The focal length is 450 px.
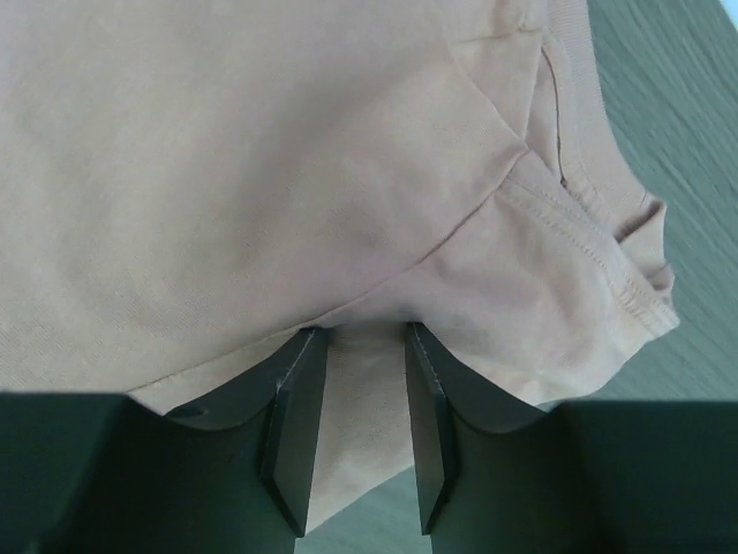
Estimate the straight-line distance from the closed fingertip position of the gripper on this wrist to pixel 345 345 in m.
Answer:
0.009

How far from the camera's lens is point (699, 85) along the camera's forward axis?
18.0cm

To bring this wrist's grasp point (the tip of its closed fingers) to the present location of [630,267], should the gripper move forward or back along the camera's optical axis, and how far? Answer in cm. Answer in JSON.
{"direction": "forward", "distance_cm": 2.7}

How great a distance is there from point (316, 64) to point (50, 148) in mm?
77

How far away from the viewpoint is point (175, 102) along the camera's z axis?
0.413 feet

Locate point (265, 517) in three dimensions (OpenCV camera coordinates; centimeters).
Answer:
(-1.7, 4.0, 7.4)

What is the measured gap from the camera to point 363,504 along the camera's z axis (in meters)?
0.174

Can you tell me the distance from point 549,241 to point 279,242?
0.309 feet

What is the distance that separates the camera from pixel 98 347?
135 mm

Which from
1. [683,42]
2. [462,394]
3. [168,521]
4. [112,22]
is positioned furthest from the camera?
[683,42]

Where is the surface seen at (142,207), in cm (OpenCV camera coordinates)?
(-6.6, -2.0, 13.0)

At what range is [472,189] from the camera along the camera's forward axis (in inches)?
5.98

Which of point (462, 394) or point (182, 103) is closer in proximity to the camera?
point (462, 394)

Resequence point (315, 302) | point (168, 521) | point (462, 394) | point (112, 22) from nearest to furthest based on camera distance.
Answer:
point (168, 521) < point (462, 394) < point (112, 22) < point (315, 302)

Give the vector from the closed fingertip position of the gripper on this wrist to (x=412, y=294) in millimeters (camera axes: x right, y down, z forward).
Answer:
(17, -12, 2)

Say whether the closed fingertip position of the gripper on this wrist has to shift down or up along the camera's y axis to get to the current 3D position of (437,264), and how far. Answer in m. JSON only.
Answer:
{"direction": "up", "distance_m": 0.022}

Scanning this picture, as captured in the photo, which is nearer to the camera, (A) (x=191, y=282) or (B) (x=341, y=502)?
(A) (x=191, y=282)

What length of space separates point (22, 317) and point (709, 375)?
28.7 cm

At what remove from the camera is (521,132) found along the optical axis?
0.500 ft

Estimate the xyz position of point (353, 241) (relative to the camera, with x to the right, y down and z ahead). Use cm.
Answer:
(-0.6, -1.1, 14.6)

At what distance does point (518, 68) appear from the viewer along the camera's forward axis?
14.7cm

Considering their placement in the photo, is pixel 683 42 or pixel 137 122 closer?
pixel 137 122

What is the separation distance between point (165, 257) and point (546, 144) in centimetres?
13.1

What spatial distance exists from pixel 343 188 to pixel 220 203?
38 mm

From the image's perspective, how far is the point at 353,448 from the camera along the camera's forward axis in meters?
0.160

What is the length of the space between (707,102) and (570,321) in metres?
0.110

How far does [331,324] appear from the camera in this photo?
0.150 meters
